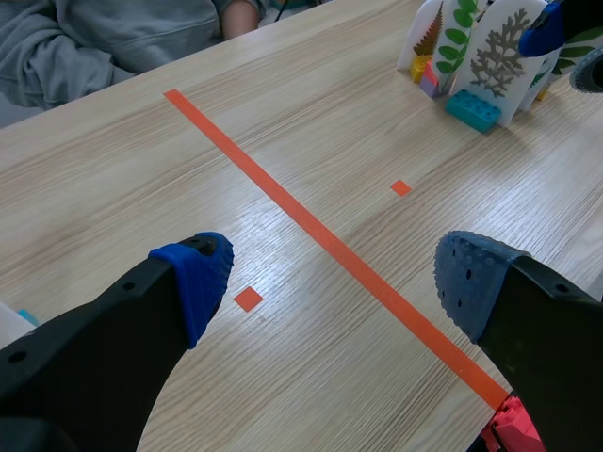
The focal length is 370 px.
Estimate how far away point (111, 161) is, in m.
0.441
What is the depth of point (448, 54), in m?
0.493
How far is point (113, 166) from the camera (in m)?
0.437
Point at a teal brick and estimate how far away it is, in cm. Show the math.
Pixel: (474, 107)
Endpoints: (452, 98), (496, 124)
Size in pixels = √((496 − 452)² + (124 − 98)²) = 51 px
Physical size ≈ 6.9 cm
Depth = focal length × physical size / size in pixels = 370 × 6.9 / 51 = 50.1 cm
